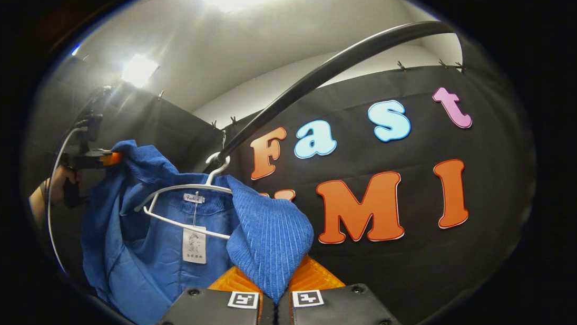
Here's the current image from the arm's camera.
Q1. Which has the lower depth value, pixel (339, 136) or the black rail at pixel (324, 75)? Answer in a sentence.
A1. Of pixel (339, 136) and the black rail at pixel (324, 75), the shallower in depth is the black rail at pixel (324, 75).

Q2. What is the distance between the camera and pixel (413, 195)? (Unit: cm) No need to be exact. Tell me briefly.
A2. From the lens, pixel (413, 195) is about 51 centimeters away.

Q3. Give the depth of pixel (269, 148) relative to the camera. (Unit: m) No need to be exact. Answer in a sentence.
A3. Seen from the camera, pixel (269, 148) lies at a depth of 1.03 meters.

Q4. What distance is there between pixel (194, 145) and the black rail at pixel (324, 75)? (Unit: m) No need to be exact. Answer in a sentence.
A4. A string stretched from pixel (194, 145) to the black rail at pixel (324, 75) would measure 1.20 meters.

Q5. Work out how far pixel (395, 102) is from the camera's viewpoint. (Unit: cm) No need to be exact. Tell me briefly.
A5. The distance from the camera to pixel (395, 102) is 66 centimeters.

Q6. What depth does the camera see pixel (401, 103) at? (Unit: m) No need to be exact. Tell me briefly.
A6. The camera sees pixel (401, 103) at a depth of 0.64 meters.

